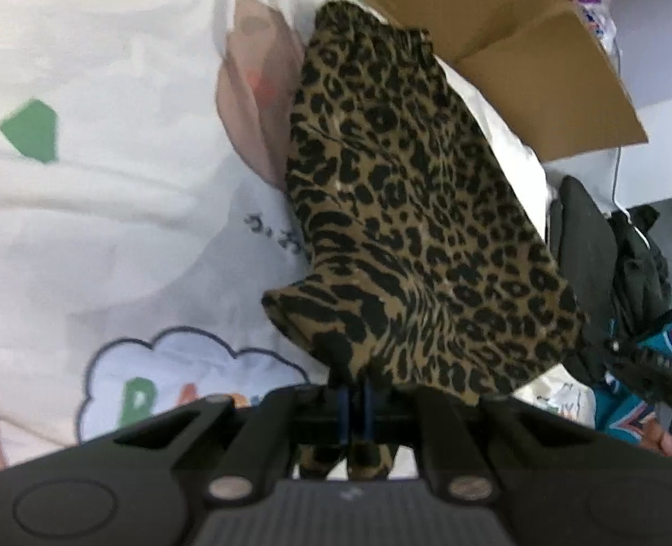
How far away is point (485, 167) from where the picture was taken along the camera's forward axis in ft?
1.27

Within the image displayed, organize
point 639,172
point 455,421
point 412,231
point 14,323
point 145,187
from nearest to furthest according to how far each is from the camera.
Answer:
point 455,421, point 14,323, point 145,187, point 412,231, point 639,172

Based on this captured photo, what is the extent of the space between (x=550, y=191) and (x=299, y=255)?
465 millimetres

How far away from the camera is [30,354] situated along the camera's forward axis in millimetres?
181

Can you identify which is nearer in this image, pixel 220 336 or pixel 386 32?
pixel 220 336

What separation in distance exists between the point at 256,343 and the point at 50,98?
221 mm

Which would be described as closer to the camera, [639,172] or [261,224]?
[261,224]

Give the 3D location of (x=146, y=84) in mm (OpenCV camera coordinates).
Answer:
(-136, -134, 245)

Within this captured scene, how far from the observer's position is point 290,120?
286 mm

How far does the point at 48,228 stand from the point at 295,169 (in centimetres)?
17.3

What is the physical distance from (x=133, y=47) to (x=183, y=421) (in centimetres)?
28.0

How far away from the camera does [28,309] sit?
0.19m

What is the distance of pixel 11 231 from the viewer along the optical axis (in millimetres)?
183

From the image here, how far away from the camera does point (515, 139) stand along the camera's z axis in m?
0.51

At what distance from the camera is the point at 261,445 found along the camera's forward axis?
0.07m

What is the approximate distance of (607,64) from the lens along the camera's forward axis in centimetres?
36.1

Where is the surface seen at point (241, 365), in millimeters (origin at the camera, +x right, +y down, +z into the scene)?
(-63, 61, 261)

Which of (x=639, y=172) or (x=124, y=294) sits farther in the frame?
(x=639, y=172)

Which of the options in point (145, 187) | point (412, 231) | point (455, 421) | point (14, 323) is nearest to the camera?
point (455, 421)

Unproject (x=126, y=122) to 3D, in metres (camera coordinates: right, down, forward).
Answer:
(-0.141, -0.100, 0.233)

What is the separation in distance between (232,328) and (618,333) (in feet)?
2.29

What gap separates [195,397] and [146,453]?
0.18 metres

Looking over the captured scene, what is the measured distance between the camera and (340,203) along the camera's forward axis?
28.0 cm
